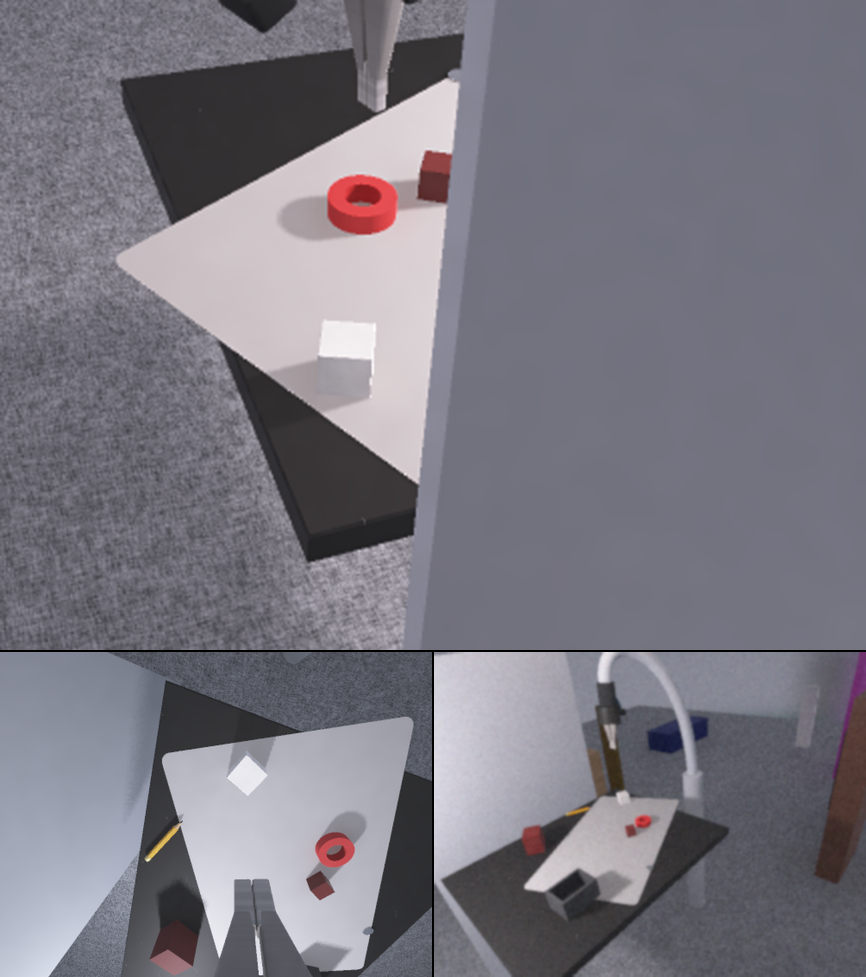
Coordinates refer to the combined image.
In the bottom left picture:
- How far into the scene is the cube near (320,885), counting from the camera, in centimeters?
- 36.4 cm
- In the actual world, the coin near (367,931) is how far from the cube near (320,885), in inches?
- 8.2 in
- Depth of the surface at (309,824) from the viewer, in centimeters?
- 35.4 cm
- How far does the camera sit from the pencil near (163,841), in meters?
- 0.386 m
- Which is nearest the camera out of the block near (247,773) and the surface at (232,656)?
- the block near (247,773)
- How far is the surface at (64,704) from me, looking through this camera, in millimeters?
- 410 mm
